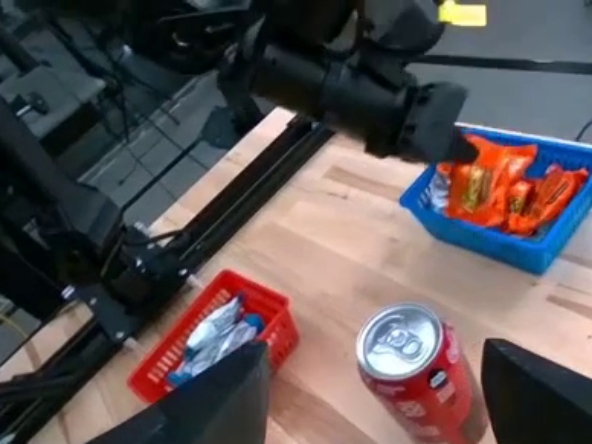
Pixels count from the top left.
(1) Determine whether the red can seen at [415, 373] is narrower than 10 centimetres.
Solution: Yes.
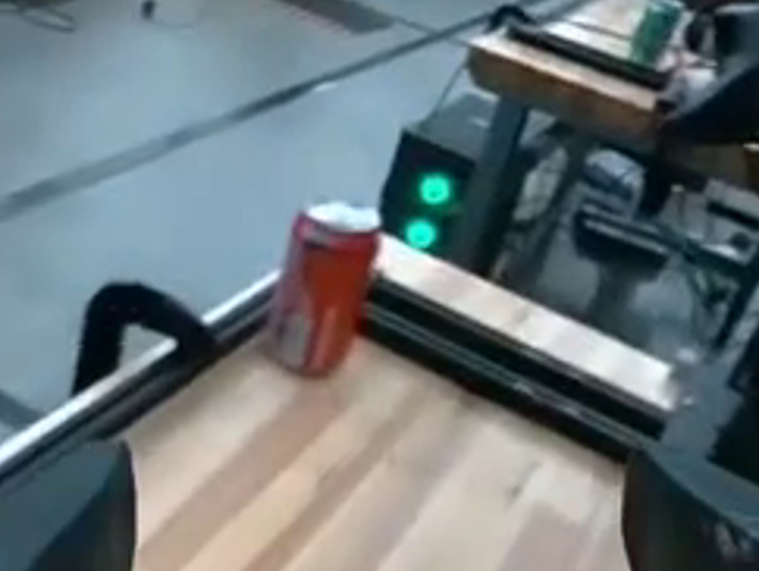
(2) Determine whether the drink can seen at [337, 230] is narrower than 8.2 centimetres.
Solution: Yes.
